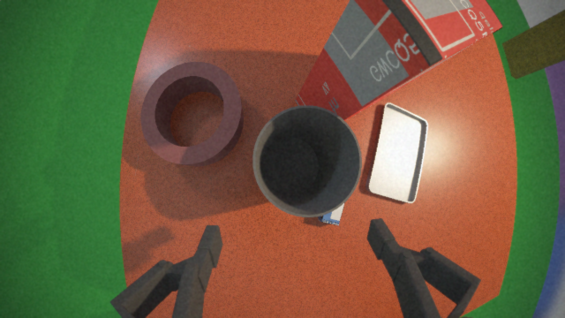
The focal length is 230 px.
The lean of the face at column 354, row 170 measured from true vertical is 4°.
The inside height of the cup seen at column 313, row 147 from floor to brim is 101 mm.
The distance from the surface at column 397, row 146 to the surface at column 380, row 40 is 223 mm.
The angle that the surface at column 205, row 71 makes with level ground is 0°.
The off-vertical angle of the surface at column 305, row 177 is 90°.
